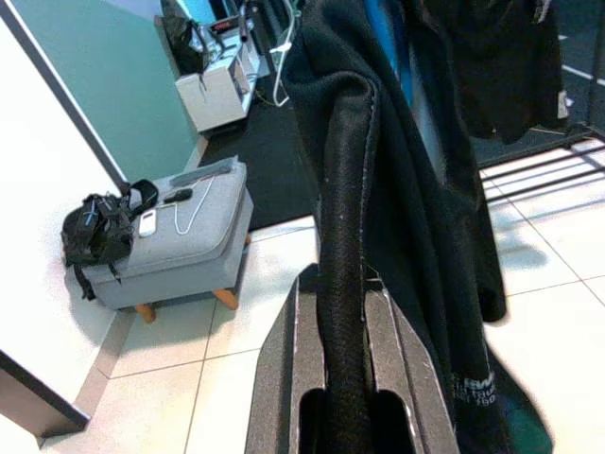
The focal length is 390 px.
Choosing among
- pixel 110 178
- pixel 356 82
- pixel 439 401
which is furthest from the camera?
pixel 110 178

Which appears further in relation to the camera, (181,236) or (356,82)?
(181,236)

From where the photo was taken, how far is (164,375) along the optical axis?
1089 mm

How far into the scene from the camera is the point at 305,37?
11.4cm

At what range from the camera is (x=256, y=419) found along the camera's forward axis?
6.3 centimetres

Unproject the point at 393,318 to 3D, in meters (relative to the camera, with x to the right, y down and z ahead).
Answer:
(0.018, 0.018, 0.076)

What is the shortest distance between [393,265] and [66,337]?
1.175 metres

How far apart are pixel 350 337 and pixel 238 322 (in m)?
1.150

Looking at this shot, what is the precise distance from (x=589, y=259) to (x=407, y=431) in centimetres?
126.0

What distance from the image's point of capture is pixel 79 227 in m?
1.023

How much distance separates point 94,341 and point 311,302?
124.6 centimetres

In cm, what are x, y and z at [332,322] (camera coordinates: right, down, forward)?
(0.5, 1.8, 7.3)

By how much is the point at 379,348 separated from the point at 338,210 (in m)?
0.030

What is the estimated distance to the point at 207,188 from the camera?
1.204 meters

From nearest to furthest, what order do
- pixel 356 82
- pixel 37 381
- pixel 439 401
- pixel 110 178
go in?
pixel 439 401
pixel 356 82
pixel 37 381
pixel 110 178

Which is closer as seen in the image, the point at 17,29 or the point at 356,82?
the point at 356,82

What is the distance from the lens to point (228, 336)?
113.9 centimetres

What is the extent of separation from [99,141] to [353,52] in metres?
1.473

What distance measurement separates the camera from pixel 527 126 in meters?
0.889

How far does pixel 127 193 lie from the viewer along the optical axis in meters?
1.207

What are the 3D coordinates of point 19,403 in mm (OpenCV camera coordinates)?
(-698, 436, 940)

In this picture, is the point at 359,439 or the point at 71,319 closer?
the point at 359,439

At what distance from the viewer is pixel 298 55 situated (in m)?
0.118
